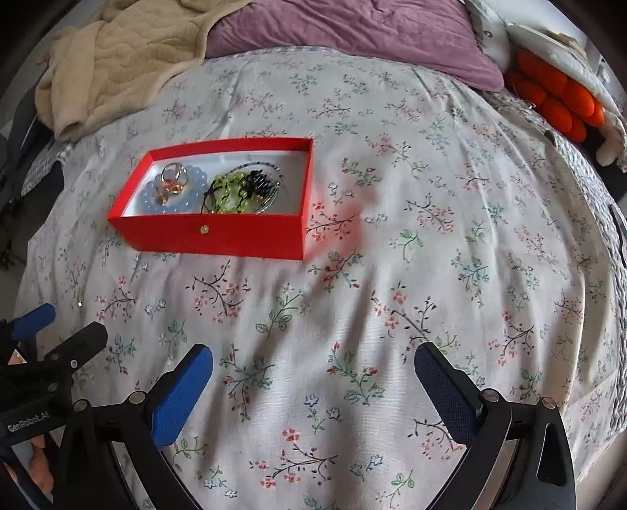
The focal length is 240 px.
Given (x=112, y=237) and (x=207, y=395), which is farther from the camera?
(x=112, y=237)

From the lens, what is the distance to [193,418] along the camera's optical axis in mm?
139

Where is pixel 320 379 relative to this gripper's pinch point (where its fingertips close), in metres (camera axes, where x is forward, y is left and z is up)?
(0.030, -0.003, -0.037)

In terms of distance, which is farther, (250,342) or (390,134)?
(390,134)

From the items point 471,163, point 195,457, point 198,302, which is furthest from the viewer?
point 471,163

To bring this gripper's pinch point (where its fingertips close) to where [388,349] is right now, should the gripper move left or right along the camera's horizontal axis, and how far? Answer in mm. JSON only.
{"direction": "right", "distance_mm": 53}

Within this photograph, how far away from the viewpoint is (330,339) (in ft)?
0.559

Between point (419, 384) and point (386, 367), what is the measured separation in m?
0.030

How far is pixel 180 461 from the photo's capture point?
121 mm

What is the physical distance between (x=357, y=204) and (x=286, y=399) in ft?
0.589

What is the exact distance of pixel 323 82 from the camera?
287 mm

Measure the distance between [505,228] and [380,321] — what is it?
0.199 m

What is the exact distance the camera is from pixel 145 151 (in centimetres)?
25.7

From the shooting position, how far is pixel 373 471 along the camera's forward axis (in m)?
0.122

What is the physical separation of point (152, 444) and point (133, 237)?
0.660 ft

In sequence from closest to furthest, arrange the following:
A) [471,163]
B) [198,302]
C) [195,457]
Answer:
[195,457]
[198,302]
[471,163]

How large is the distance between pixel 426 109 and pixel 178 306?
42.0 centimetres

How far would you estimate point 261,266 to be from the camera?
0.196 m

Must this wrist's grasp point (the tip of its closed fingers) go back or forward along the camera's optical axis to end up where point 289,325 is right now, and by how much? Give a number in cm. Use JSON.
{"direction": "forward", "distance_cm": 4.6}

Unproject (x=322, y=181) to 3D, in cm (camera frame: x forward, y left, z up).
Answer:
(23.7, -0.8, 9.7)

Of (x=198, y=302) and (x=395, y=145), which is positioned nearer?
(x=198, y=302)

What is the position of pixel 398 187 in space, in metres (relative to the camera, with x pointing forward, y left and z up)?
(0.230, -0.088, 0.092)

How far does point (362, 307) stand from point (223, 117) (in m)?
0.326

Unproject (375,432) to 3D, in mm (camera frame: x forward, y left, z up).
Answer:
(138, -42, -108)

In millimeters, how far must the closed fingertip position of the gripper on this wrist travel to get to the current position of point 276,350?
50

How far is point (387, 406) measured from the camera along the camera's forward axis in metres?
0.147

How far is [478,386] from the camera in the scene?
14.8 cm
